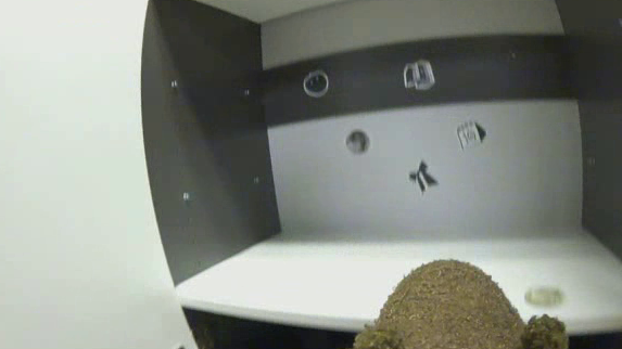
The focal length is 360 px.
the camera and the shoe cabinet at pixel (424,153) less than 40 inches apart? yes
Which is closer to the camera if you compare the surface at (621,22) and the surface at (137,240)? the surface at (621,22)
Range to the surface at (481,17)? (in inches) 17.2 inches
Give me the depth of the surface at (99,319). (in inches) 10.5 inches
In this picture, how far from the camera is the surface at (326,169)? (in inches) 22.4 inches
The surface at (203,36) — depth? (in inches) 18.5 inches
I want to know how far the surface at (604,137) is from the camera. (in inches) 11.5 inches
